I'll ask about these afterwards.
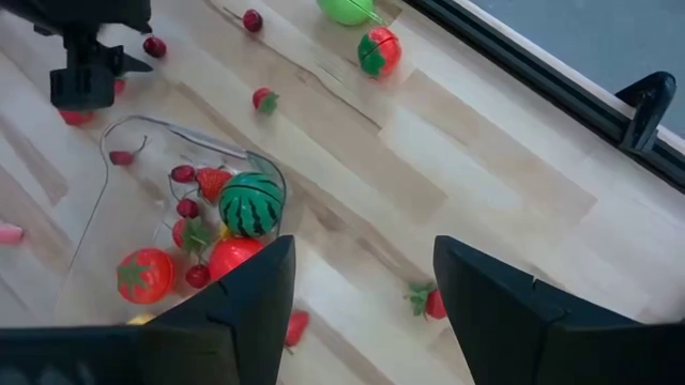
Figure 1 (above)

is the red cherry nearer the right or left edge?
left
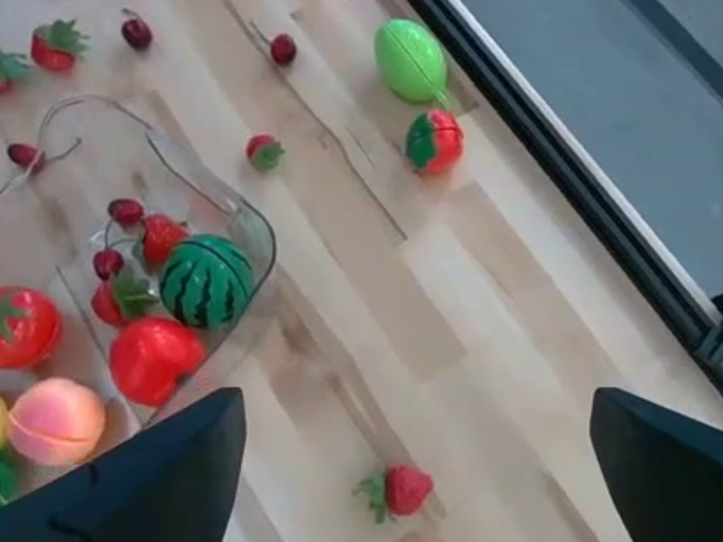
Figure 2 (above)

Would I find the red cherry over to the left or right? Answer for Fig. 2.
left
